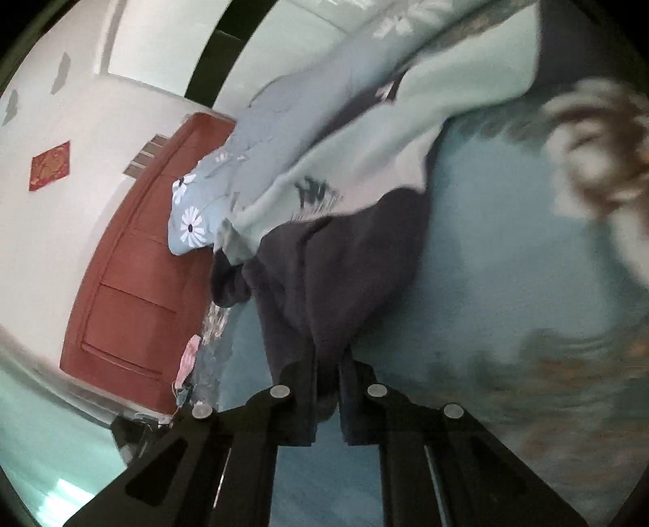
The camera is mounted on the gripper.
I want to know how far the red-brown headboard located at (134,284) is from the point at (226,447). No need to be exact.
108 cm.
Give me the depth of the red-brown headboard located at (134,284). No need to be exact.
82 cm.
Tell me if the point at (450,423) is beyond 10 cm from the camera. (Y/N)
N.
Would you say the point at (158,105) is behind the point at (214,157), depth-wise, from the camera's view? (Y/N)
Y.
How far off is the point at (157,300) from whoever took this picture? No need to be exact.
87 cm.
